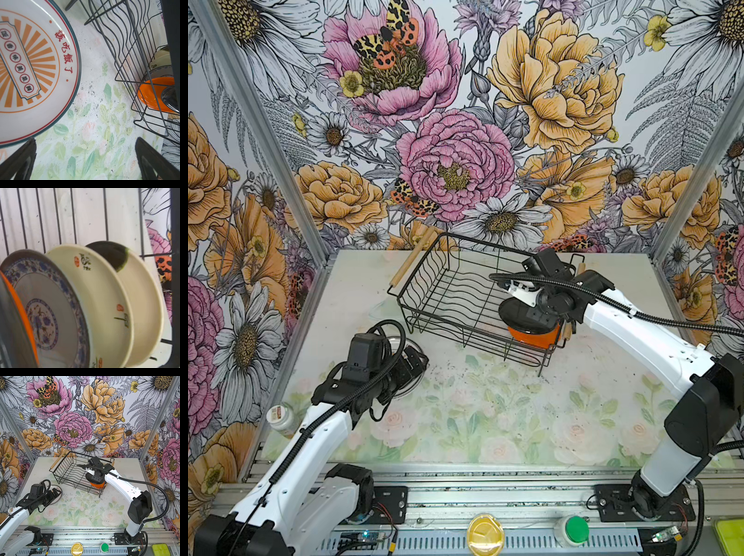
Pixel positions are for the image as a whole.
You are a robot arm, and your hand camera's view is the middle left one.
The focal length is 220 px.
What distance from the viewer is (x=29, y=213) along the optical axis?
293 mm

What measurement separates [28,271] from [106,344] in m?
0.105

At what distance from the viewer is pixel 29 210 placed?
11.50 inches

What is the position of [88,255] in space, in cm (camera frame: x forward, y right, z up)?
(22.5, -0.4, 2.0)

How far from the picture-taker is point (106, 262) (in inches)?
8.46

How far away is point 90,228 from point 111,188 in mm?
81

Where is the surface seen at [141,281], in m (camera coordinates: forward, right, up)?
(0.242, 0.050, -0.005)

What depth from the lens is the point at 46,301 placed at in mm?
214

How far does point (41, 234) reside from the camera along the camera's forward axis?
306mm

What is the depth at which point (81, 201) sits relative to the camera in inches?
14.17

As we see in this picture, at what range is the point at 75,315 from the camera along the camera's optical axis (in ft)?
0.625

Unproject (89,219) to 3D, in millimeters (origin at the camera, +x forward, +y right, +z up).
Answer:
(373, -6, 88)

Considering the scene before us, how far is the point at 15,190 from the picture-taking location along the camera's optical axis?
0.279 metres

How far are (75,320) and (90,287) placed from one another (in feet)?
0.154

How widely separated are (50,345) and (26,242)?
14.1 cm

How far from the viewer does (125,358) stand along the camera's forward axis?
0.209 metres

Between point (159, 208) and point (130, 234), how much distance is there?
0.237 ft
